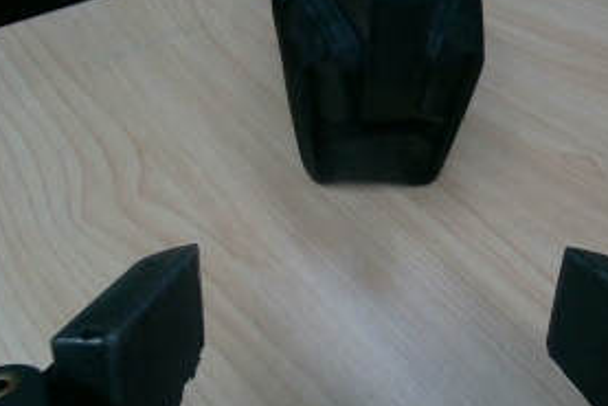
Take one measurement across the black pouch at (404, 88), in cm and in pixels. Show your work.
Physical span ≈ 6.8 cm
Opposite edges: (286, 88), (473, 88)
Span in pixels = 473 - 286 = 187 px
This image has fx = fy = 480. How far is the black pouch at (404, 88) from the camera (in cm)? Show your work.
Distance from the camera = focal length · physical span / span in pixels = 480 · 6.8 / 187 = 17.5 cm
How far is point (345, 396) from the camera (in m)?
0.15
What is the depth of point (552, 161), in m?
0.22
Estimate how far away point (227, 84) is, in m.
0.26
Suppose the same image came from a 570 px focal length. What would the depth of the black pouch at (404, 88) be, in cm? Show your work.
Distance from the camera = focal length · physical span / span in pixels = 570 · 6.8 / 187 = 20.7 cm
